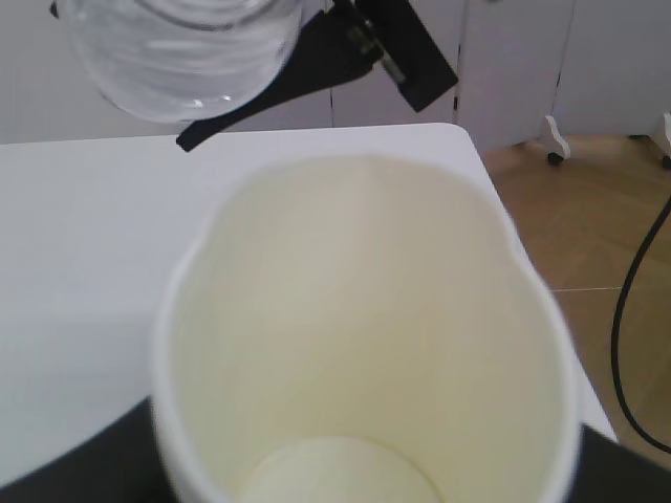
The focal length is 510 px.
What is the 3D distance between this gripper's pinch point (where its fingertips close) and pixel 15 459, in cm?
22.9

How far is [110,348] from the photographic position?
316 mm

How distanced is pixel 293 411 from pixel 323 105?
1595mm

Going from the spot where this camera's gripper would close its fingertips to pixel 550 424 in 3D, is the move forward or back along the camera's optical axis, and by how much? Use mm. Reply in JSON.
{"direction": "back", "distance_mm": 42}

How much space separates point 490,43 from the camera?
1606mm

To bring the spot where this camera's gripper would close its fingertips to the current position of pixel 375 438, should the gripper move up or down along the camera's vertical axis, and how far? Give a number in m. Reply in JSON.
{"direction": "down", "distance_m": 0.022}

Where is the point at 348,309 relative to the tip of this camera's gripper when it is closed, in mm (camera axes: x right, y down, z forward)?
(1, -13, 4)

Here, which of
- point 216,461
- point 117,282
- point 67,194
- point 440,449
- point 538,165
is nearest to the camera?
point 216,461

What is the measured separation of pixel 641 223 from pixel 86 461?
1.770 m

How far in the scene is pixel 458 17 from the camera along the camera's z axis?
4.972ft

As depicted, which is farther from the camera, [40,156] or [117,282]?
[40,156]

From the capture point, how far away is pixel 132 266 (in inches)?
14.91

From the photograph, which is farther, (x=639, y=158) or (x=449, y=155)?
(x=639, y=158)

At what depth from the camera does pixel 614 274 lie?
139.0 cm

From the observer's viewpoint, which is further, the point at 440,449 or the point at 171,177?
the point at 171,177

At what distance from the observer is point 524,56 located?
166.7 centimetres

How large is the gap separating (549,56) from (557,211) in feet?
1.674

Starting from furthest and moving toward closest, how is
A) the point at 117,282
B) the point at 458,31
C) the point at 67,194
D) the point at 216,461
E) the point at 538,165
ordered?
the point at 538,165 > the point at 458,31 > the point at 67,194 > the point at 117,282 > the point at 216,461

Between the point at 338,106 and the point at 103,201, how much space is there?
127.7 centimetres

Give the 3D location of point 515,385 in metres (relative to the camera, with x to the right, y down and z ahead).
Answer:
(0.031, 0.026, 0.089)

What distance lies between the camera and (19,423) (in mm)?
276

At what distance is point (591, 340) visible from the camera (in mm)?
1216

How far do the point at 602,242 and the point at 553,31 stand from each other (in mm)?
679

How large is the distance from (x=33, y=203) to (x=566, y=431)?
1.595 ft

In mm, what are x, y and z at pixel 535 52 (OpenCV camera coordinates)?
(641, -583, 1670)

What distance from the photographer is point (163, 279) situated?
0.366 metres

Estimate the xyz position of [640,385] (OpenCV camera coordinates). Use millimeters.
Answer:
(650, 322, 1111)
